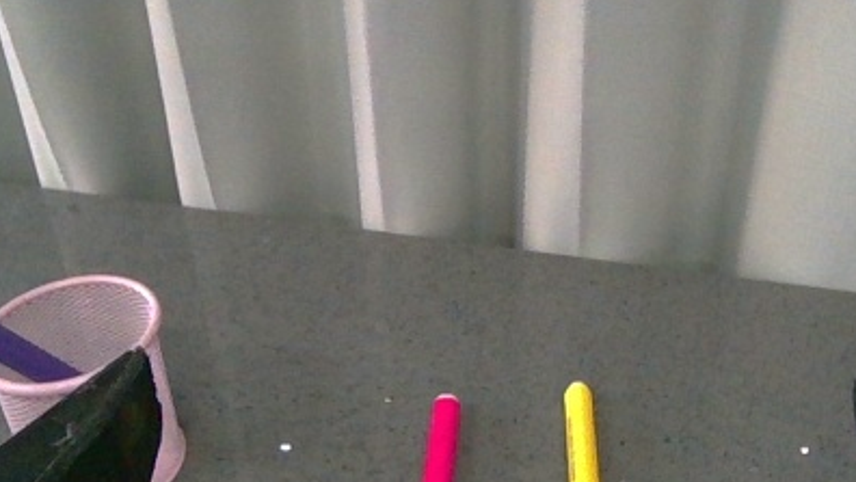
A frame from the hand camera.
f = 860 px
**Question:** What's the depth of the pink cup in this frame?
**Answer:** 48.1 centimeters

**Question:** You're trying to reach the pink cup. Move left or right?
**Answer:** left

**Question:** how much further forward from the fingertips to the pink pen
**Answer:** 24.0 centimeters

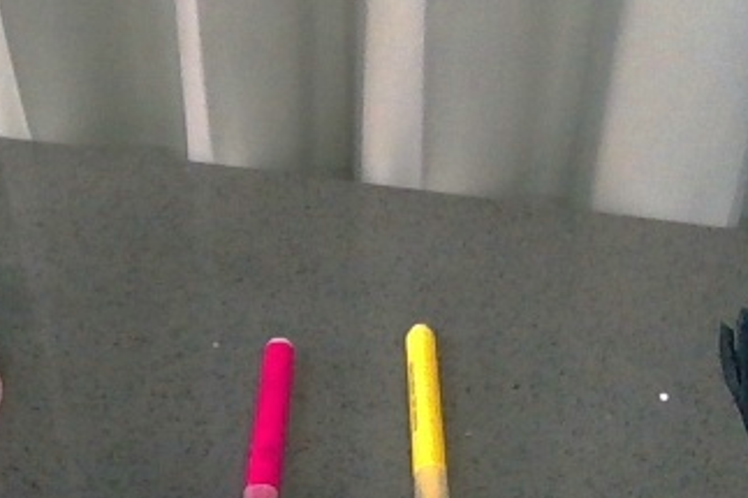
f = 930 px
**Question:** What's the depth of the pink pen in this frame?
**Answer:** 47.1 centimeters

